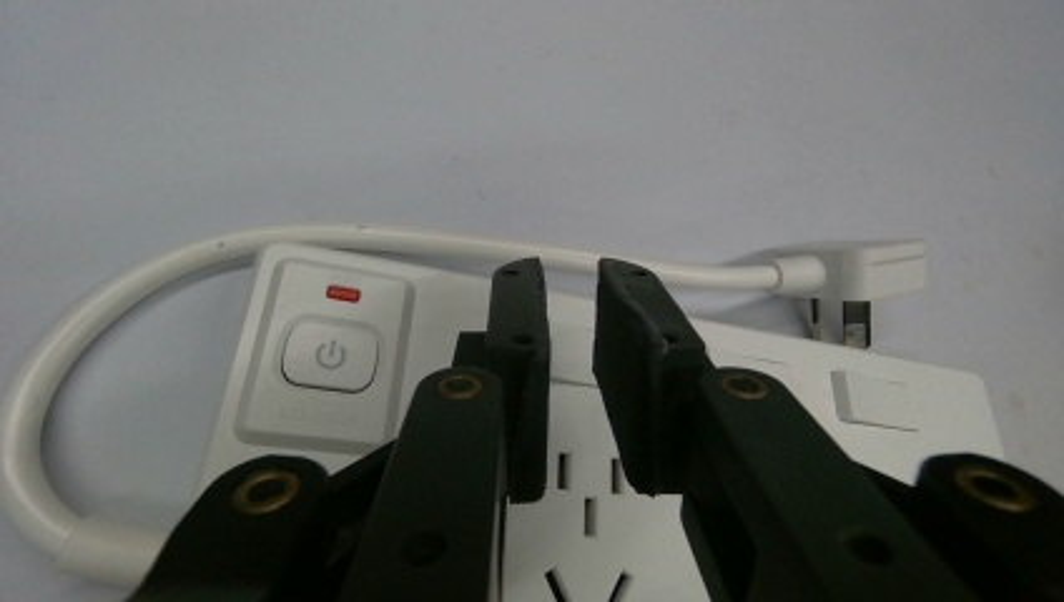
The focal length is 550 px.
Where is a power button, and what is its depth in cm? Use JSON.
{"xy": [329, 349], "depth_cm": 11.0}
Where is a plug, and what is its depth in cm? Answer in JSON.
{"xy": [874, 269], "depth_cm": 15.8}
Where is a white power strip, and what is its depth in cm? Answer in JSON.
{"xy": [357, 319], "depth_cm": 11.4}
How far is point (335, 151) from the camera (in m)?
0.156
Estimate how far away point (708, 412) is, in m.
0.071
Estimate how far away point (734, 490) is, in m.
0.063
